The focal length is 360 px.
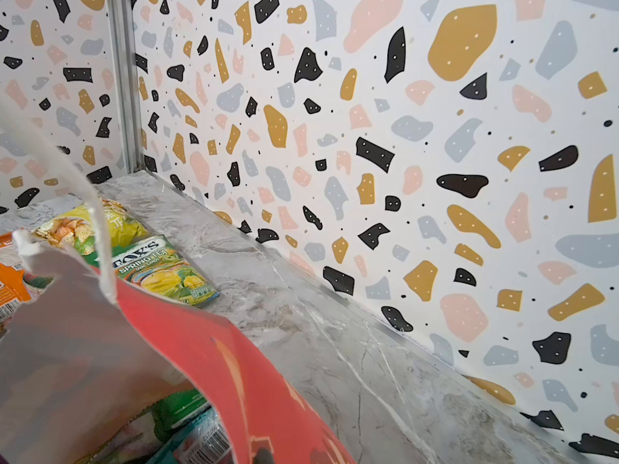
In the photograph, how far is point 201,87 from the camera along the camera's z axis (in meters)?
0.615

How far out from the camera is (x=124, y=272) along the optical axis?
1.458 ft

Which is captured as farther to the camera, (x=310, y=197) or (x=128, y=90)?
(x=128, y=90)

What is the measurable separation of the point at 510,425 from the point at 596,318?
140 mm

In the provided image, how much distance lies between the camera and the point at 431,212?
475mm

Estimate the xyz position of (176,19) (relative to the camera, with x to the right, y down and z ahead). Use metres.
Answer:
(-0.224, -0.323, 0.595)

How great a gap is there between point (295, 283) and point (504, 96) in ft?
1.073

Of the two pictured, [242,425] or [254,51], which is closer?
[242,425]

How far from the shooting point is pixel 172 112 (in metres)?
0.674

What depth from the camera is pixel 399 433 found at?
0.399 metres

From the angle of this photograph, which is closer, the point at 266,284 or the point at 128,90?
the point at 266,284

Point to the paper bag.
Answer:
(217,345)

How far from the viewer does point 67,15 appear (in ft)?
1.915

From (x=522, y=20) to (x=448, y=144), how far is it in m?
0.114

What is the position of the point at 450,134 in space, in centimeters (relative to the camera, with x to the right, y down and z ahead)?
(14.8, -9.6, 43.7)

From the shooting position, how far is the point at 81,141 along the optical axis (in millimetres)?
674

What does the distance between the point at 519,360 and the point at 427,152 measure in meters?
0.256

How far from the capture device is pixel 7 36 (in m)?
0.524
